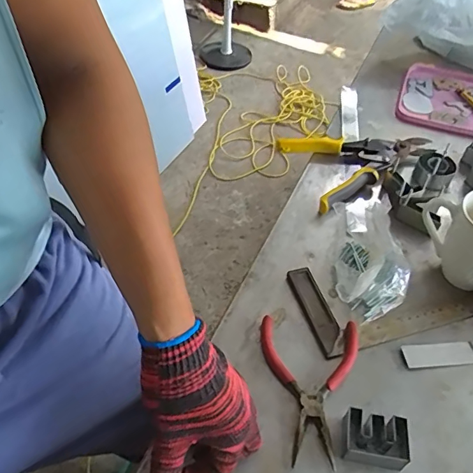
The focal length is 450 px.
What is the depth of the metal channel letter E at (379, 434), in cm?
40.9
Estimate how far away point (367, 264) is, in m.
0.49
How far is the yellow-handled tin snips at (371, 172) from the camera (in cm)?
68.4
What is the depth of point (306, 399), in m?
0.44
